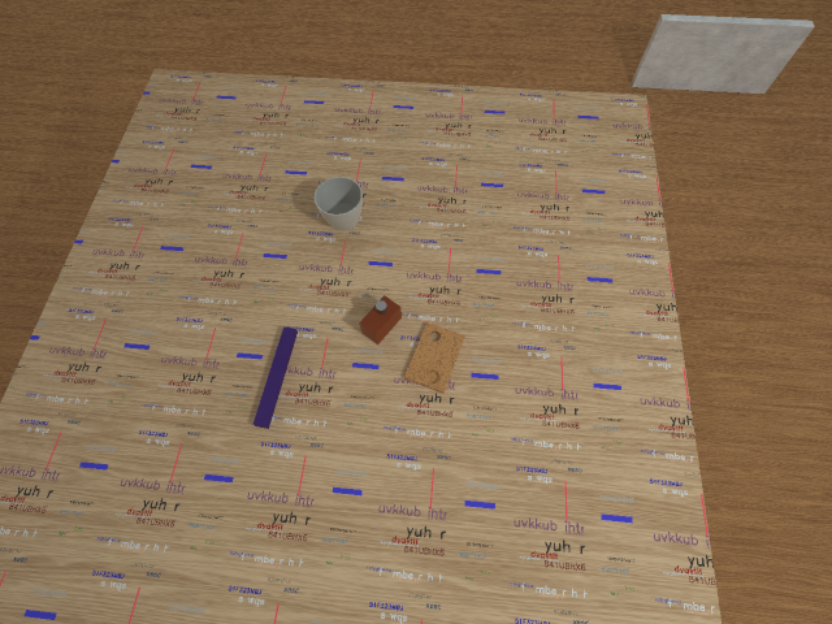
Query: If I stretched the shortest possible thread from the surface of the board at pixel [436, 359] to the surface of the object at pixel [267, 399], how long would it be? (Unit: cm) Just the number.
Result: 18.5
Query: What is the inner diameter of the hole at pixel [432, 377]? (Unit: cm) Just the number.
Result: 2.1
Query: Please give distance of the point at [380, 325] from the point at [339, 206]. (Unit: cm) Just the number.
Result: 27.0
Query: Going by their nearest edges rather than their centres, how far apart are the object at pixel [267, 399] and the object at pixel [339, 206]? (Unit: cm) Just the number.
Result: 19.7
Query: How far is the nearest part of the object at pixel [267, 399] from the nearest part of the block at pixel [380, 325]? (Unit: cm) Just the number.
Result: 10.5
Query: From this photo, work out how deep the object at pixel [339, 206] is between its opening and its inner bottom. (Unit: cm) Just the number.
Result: 5.5
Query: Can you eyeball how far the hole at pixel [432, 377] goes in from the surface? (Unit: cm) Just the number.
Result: 0.5
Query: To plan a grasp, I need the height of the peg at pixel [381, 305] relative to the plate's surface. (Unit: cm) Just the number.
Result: 1.6
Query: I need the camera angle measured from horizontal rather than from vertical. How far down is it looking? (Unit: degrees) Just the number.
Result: 65
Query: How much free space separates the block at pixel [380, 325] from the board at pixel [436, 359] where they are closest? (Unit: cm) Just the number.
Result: 4.3
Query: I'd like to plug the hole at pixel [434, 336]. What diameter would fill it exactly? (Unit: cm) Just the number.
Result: 1.8
